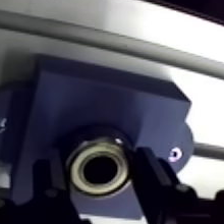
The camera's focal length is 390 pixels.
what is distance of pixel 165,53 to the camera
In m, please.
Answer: 0.206 m
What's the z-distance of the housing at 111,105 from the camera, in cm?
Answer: 17.8 cm
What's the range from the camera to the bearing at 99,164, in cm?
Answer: 18.2 cm
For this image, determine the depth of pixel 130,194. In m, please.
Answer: 0.202 m
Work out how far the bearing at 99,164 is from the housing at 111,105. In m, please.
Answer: 0.028 m
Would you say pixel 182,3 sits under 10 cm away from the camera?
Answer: No
